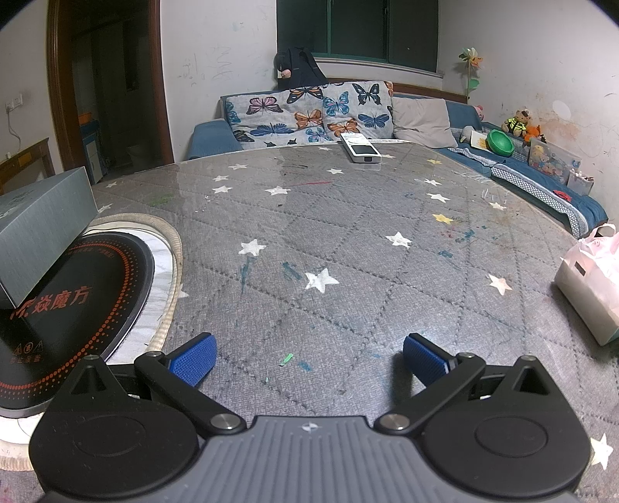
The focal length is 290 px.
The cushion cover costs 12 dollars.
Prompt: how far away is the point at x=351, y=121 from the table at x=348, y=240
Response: 1.84 m

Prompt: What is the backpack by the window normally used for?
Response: Carrying belongings

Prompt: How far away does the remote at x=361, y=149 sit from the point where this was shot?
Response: 0.45 m

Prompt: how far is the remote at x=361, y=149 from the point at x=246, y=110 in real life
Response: 1.45 m

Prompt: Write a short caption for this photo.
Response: Robot gripper over a star-patterned surface

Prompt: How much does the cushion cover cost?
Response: The cushion cover costs 12 dollars.

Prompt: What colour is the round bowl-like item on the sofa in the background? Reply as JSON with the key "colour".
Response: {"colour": "green"}

